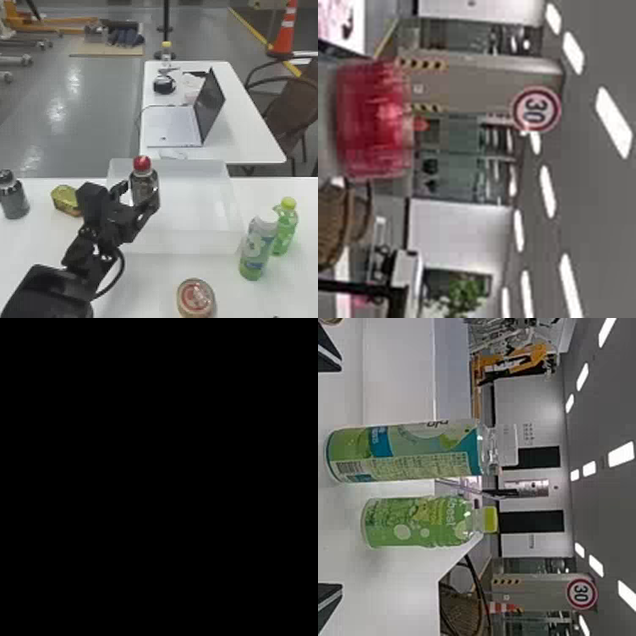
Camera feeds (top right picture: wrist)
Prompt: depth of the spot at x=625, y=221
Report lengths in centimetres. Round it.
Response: ~494 cm

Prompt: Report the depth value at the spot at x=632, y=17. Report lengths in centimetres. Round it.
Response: ~511 cm

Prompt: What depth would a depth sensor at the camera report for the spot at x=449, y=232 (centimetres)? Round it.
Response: ~1153 cm

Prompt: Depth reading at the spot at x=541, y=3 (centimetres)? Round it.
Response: ~1028 cm

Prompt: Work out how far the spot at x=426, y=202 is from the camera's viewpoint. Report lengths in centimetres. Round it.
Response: ~1162 cm

